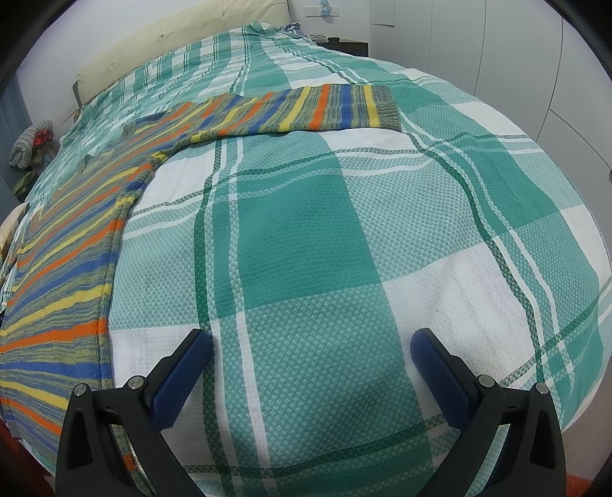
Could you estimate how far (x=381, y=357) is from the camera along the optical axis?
8.5 centimetres

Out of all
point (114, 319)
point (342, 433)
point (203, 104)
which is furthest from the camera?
point (203, 104)

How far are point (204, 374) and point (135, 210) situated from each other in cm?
14.6

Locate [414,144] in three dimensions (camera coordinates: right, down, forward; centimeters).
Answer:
(8.2, -9.2, 15.6)

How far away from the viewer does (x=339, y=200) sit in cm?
13.0

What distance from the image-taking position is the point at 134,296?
105mm

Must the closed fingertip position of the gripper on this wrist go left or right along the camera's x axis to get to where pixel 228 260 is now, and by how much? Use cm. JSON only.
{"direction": "left", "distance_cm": 4.2}

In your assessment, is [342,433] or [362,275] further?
[362,275]

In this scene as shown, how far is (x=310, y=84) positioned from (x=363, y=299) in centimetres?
30.0

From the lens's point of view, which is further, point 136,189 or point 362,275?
point 136,189

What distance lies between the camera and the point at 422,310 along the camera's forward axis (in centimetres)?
9.3

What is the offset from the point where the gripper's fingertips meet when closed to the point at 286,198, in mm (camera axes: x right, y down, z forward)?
(-15, -73, 3)

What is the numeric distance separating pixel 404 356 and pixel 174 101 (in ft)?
1.89

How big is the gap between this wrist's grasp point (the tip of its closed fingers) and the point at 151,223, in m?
0.13

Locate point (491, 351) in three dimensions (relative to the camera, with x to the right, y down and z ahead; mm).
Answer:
(80, 40, 76)

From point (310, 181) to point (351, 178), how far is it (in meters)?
0.03

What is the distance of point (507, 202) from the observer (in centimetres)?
11.2

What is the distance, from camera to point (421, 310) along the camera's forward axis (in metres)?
0.09

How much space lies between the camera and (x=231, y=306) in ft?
0.33

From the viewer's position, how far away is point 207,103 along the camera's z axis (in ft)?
0.85

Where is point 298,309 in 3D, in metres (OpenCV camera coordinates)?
(-0.005, 0.020, 0.098)

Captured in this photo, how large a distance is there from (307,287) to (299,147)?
11.6 cm

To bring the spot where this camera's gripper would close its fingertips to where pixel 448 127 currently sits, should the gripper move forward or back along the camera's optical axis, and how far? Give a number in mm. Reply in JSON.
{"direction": "forward", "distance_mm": 30}

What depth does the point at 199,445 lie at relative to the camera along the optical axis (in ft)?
0.23

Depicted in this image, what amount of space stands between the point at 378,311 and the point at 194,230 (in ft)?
0.36

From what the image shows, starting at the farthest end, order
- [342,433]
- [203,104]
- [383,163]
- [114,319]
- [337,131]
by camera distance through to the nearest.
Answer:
[203,104] → [337,131] → [383,163] → [114,319] → [342,433]

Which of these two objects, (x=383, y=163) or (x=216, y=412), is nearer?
(x=216, y=412)
